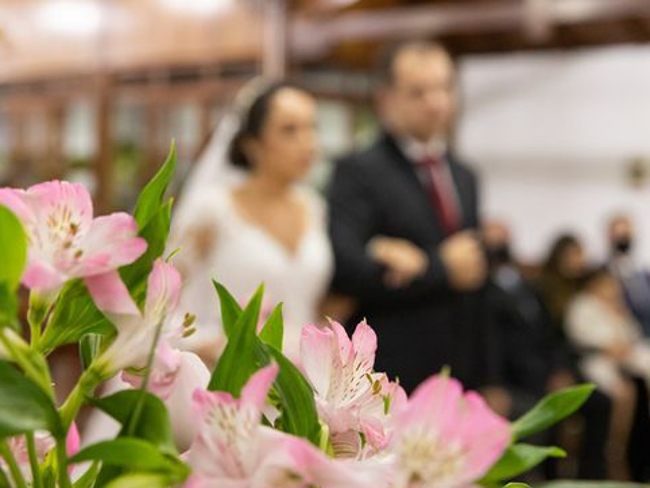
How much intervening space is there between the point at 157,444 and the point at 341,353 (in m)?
0.13

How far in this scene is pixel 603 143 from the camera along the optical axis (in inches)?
344

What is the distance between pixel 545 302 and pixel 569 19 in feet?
9.09

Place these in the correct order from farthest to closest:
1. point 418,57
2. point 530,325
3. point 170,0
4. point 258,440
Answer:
1. point 170,0
2. point 530,325
3. point 418,57
4. point 258,440

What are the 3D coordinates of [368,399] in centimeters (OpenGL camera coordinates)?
(2, -7, -49)

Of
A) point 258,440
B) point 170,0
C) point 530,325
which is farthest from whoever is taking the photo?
point 170,0

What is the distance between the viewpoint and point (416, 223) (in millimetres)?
2536

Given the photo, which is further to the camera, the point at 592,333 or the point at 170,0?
the point at 170,0

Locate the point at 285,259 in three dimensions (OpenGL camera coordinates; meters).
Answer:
(-0.10, -0.04, -2.68)

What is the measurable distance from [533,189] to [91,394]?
29.3 feet

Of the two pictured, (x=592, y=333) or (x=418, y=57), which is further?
(x=592, y=333)

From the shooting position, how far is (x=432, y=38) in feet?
27.9

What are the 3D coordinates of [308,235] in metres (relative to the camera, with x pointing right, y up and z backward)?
(-0.04, 0.02, -2.76)

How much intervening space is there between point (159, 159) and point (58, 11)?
1.89 m

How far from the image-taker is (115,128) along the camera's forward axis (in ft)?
27.7

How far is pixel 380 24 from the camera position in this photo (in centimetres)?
734

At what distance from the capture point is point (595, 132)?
8.79 metres

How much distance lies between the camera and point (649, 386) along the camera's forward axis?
5092mm

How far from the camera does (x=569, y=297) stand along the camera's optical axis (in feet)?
16.1

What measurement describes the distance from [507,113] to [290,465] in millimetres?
9044

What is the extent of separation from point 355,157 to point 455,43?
683 cm

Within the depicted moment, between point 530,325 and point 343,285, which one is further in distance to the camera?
point 530,325

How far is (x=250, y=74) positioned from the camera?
771cm
